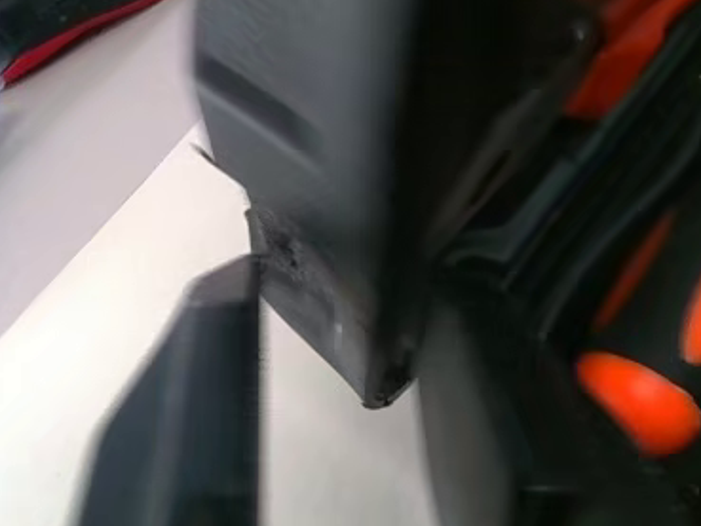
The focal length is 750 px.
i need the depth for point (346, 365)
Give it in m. 0.105 metres.
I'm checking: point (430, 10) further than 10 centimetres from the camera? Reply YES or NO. NO.
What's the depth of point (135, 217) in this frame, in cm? 24.1 centimetres.
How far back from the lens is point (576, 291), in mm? 124 millimetres.
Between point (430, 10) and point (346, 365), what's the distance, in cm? 5.3 centimetres.
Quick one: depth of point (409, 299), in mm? 89 millimetres.
